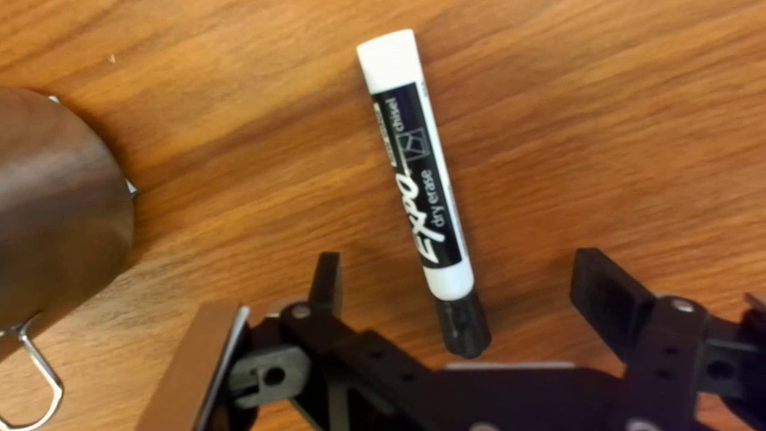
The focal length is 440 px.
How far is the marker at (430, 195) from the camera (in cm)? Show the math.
Real size: about 1.8 cm
Opposite edges: (402, 203), (452, 190)
Size in pixels = sqrt((452 - 402)^2 + (203 - 190)^2) = 52 px
Distance = focal length * real size / size in pixels = 440 * 1.8 / 52 = 15.2 cm
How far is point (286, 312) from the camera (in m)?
0.117
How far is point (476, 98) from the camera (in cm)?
15.6
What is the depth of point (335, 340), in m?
0.101
